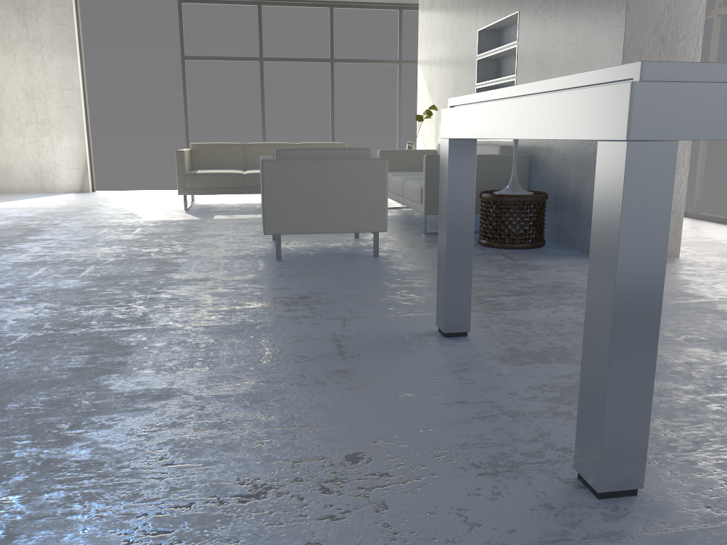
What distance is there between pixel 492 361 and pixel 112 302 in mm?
1724

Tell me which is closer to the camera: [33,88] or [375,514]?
[375,514]

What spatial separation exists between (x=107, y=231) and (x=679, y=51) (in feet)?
13.5

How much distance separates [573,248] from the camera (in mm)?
4179

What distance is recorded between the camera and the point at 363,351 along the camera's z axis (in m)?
2.18

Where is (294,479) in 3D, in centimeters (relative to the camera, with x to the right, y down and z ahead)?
(-15, 45, 137)

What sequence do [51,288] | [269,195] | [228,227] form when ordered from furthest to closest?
1. [228,227]
2. [269,195]
3. [51,288]

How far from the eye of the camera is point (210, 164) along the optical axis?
6.86 m

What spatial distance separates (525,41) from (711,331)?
10.2 feet

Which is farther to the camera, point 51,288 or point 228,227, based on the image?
point 228,227

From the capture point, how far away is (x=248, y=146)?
6895 millimetres

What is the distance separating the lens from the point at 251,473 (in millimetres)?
1391

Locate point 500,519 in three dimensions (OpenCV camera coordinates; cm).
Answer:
(27, 48, 122)

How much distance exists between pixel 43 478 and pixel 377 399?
2.77 feet

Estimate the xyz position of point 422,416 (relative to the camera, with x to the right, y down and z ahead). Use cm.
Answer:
(16, 38, 168)

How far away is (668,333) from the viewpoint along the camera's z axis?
237 cm

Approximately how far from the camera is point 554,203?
14.5 ft

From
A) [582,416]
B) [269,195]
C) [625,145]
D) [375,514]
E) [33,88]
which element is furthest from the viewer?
[33,88]

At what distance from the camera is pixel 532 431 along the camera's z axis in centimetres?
159

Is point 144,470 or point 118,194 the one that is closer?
point 144,470

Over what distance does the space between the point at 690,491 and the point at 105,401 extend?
148cm

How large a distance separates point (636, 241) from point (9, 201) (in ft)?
25.2

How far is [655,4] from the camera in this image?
3.52 m
